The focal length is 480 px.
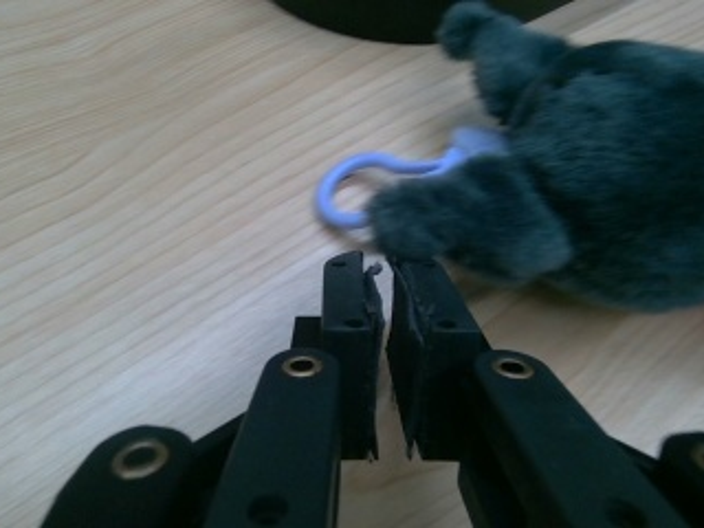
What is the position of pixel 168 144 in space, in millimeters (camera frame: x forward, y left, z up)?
(155, 61, 40)

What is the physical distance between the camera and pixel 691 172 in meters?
0.094

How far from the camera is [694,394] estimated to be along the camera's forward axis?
11.8 cm

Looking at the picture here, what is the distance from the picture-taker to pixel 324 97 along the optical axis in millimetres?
168

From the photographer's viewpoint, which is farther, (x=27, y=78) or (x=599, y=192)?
(x=27, y=78)

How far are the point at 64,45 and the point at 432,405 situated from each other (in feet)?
0.641

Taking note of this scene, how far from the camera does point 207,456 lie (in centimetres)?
6.3

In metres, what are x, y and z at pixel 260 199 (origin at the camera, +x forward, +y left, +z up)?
(0.144, 0.028, 0.020)

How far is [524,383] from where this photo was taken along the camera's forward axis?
68 mm

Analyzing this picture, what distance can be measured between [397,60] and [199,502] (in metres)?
0.165

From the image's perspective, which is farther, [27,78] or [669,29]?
[669,29]

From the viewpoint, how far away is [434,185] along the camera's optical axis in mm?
100

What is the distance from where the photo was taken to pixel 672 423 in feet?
0.376

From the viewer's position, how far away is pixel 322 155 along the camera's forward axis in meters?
0.154

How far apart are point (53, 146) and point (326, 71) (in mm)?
97

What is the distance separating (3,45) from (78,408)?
15.6 centimetres

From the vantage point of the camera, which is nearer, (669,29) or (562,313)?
(562,313)

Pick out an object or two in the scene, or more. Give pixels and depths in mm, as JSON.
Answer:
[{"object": "plush toy", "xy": [603, 188], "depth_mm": 96}]
